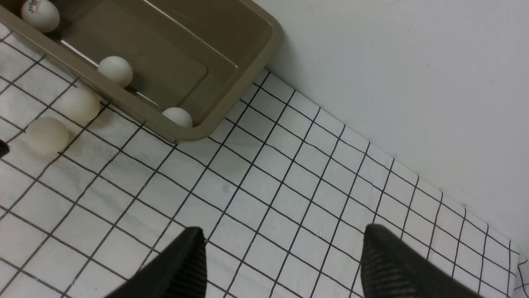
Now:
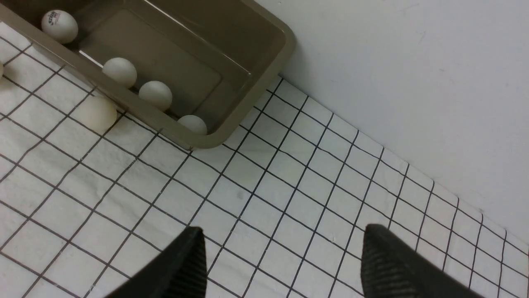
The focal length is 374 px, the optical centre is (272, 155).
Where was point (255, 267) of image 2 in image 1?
[240, 261]
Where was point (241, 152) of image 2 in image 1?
[227, 145]
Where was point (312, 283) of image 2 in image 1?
[297, 277]
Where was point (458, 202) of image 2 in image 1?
[442, 197]
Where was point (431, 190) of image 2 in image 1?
[415, 184]
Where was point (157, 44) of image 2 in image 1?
[142, 34]
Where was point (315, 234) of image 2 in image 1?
[301, 228]
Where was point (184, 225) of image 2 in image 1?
[168, 218]
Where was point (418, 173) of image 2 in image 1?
[402, 168]
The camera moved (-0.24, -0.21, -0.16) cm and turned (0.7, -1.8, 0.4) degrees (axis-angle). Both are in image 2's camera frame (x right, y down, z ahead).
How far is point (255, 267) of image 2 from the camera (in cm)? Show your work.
In image 1: (240, 261)
Lens distortion: small
Without the rotation = (240, 261) rotated by (-0.7, 1.8, -0.4) degrees = (252, 266)
Shift in x = 252 - 255 = -3 px, too small to triangulate
Estimated depth ~ 45.7 cm
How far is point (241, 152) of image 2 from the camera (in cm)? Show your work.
In image 1: (227, 145)
Lens distortion: small
Without the rotation = (227, 145) rotated by (-0.7, 1.8, -0.4) degrees = (239, 150)
Shift in x = 239 - 241 = -2 px, too small to triangulate
Estimated depth ~ 51.7 cm
